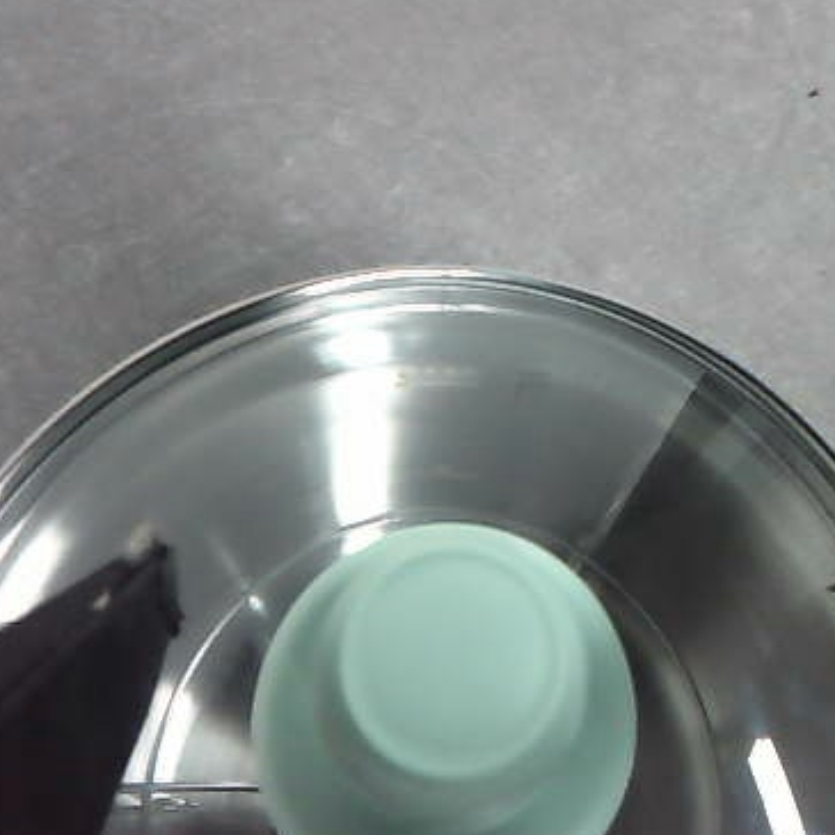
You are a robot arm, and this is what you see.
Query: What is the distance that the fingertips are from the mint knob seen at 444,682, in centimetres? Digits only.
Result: 1.6
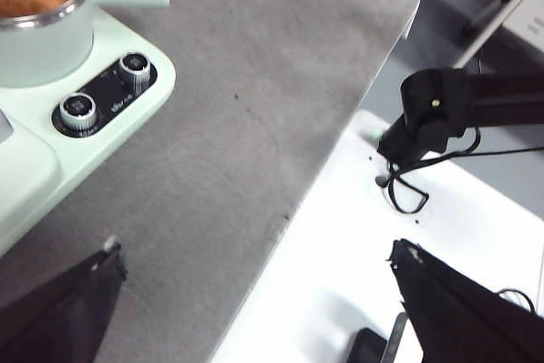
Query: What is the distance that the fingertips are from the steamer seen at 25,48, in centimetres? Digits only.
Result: 36.0
